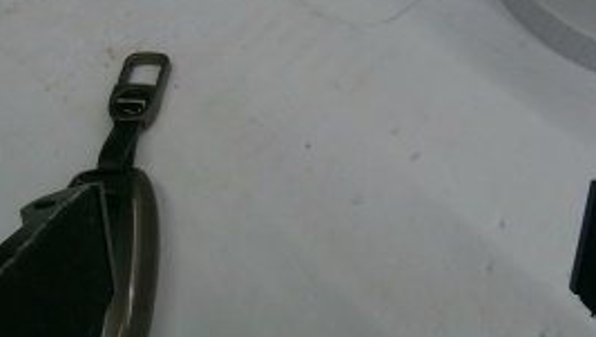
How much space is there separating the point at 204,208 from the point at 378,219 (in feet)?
0.22

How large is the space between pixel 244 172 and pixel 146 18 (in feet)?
0.35

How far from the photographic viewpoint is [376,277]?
175 mm

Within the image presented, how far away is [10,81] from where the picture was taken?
225mm

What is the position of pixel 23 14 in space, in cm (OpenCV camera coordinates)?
(-14.2, -8.0, 24.9)

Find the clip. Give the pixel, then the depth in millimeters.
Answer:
(141, 85), 213 millimeters

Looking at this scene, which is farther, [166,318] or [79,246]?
[166,318]

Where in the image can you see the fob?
(119, 291)

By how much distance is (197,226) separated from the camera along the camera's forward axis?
0.19m

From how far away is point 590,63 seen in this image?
22.6 cm

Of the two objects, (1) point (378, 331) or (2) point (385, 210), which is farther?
(2) point (385, 210)

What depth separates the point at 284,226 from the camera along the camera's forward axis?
18.6 cm

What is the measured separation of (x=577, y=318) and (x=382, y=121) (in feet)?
0.34

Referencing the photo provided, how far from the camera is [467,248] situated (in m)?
0.18

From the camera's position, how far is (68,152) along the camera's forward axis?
203 millimetres

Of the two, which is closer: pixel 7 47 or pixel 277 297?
pixel 277 297

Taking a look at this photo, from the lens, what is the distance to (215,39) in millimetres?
239

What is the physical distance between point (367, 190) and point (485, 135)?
2.33 inches

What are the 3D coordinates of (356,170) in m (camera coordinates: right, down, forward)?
(0.024, 0.001, 0.199)
